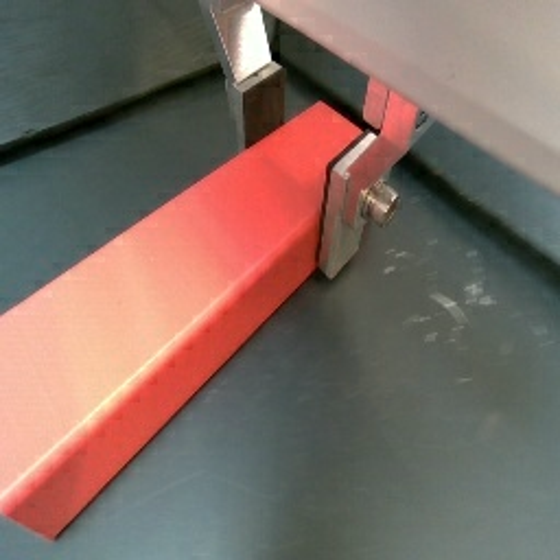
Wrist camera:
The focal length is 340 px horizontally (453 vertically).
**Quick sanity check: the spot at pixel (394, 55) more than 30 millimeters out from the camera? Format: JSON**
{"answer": true}

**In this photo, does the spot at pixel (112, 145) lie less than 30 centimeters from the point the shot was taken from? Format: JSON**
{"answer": true}

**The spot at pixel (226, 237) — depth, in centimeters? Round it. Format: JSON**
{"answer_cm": 11}

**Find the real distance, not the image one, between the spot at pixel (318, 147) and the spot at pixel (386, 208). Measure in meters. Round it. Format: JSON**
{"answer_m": 0.04}

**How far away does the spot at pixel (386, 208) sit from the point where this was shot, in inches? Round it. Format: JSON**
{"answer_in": 4}

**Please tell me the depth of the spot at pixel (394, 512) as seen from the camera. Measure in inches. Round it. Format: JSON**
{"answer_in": 4}

